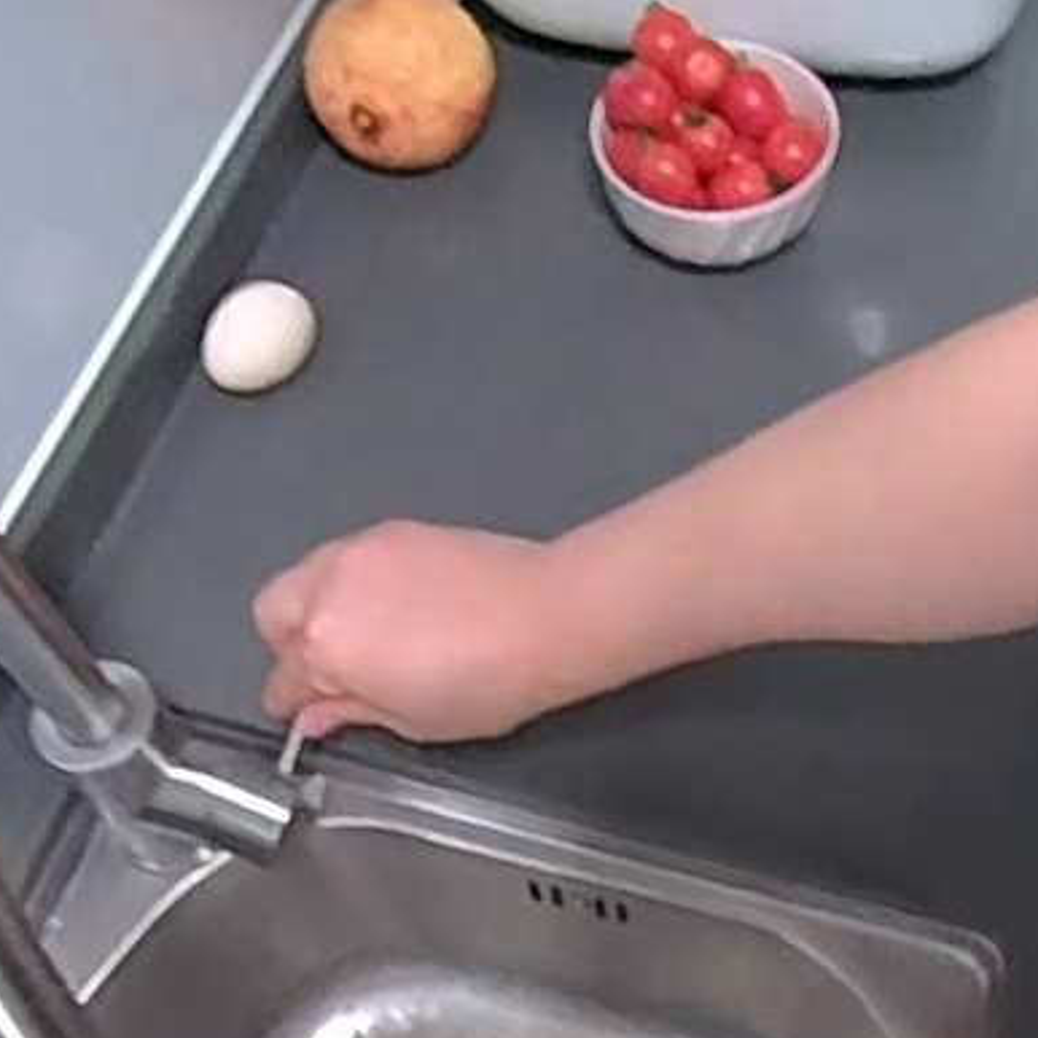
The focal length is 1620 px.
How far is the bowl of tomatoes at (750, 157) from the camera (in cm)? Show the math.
Edges: (592, 108), (823, 191)
Actual size ≈ 11.7 cm
Size in the image = sqrt((823 - 592)^2 + (191 - 108)^2) = 245 px
Depth = focal length * actual size / size in the image = 1620 * 11.7 / 245 = 77.4 cm
